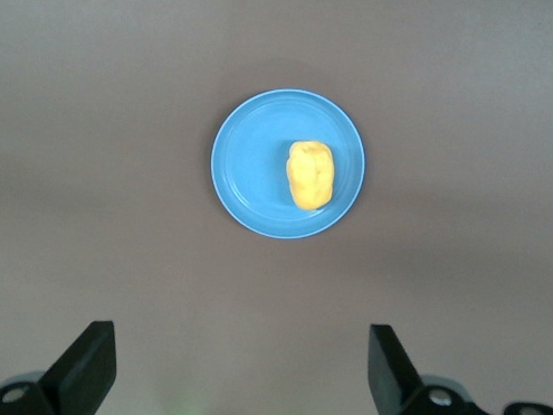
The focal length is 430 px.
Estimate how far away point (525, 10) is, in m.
0.531
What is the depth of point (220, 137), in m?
0.555
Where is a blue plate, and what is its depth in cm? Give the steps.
Pixel: (255, 138)
Endpoints: (211, 163), (364, 163)
Size in pixels = 364 - 211 = 153 px
Real size ≈ 19.9 cm
Distance from the camera = focal length * real size / size in pixels = 430 * 19.9 / 153 = 55.9 cm
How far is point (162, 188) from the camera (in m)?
0.590
